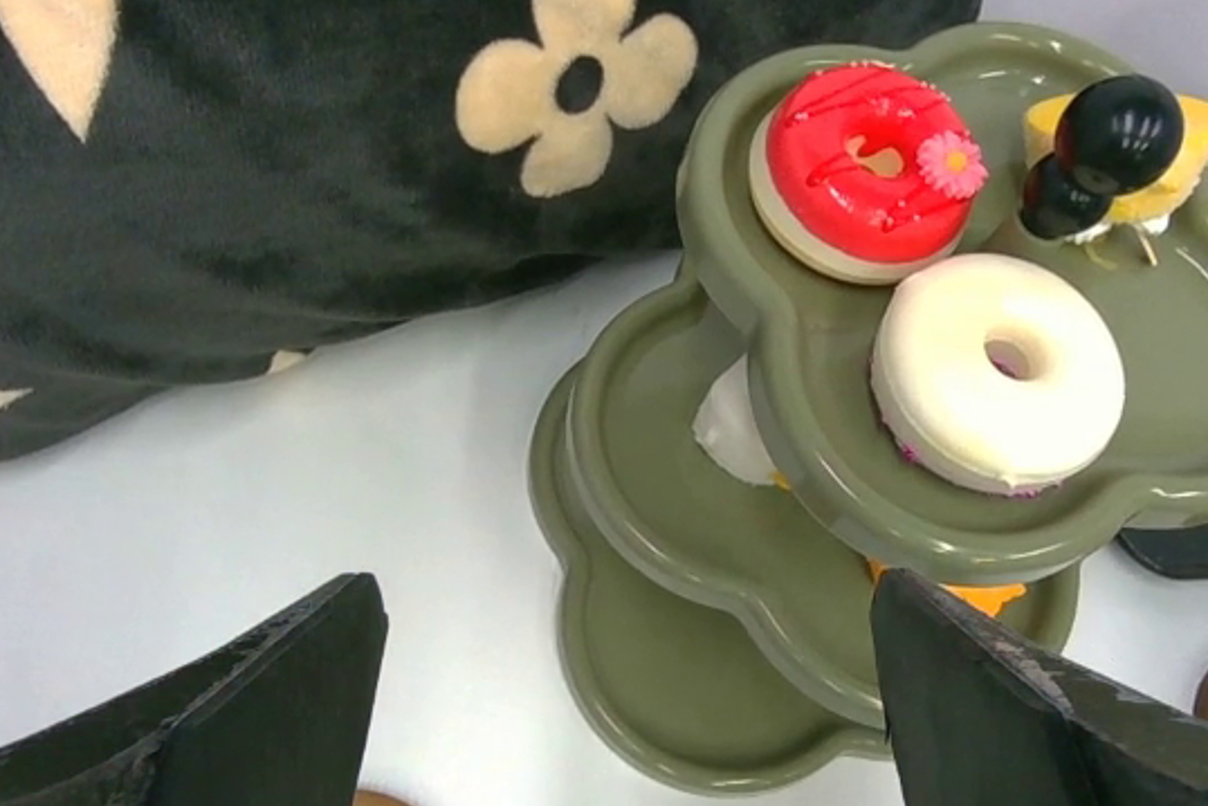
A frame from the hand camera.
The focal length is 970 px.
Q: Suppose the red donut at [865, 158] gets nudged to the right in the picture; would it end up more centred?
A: No.
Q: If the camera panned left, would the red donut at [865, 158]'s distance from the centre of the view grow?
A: Yes.
